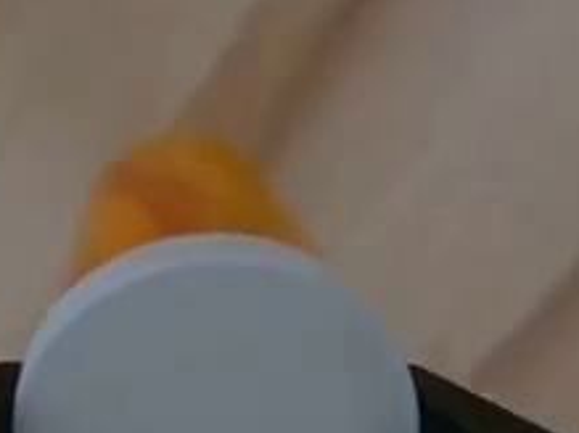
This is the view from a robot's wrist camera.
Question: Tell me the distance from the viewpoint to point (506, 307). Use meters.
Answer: 0.206 m

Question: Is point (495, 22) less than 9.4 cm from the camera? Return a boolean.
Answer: False

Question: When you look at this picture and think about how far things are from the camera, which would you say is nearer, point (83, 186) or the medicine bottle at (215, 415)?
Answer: The medicine bottle at (215, 415)

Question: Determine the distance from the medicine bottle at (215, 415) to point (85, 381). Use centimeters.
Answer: 1.4 cm

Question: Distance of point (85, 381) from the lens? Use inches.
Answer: 3.5 in

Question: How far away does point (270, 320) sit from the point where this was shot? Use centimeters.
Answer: 9.0 cm

